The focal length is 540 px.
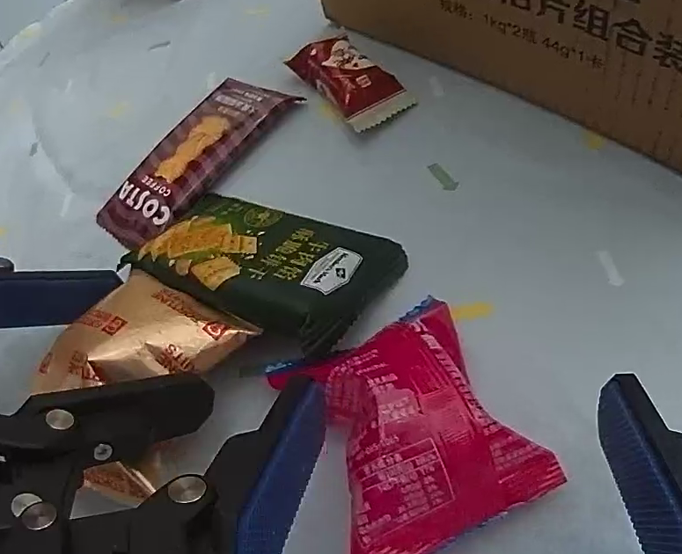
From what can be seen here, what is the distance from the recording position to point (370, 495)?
11.4 centimetres

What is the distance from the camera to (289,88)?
0.240 meters

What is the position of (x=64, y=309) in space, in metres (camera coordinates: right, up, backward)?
(-0.096, -0.013, -0.170)

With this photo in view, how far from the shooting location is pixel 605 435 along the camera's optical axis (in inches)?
4.25

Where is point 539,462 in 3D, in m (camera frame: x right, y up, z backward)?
(0.046, -0.046, -0.120)

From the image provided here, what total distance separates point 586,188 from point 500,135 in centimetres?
4.1

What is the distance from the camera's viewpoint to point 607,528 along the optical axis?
0.119 m

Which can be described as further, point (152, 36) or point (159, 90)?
point (152, 36)

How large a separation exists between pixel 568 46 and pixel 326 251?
108 mm

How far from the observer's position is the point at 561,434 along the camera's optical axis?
13.6 cm

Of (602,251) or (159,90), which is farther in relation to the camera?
(159,90)

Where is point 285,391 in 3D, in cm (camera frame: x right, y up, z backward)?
(-1.3, -2.5, -11.6)

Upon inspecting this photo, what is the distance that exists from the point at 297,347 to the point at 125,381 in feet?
0.182

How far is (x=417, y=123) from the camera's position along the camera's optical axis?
0.210 metres

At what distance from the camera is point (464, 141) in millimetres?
199

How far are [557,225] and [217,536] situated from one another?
14.4cm

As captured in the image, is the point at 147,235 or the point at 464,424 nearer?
the point at 464,424

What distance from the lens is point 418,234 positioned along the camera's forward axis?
18.1 centimetres

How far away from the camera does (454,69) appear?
22.3 centimetres

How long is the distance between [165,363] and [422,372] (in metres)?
0.070

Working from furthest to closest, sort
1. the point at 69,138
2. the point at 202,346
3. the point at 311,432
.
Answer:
the point at 69,138
the point at 202,346
the point at 311,432

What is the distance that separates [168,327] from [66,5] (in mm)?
379

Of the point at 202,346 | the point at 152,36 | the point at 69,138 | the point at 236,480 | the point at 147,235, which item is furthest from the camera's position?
the point at 152,36
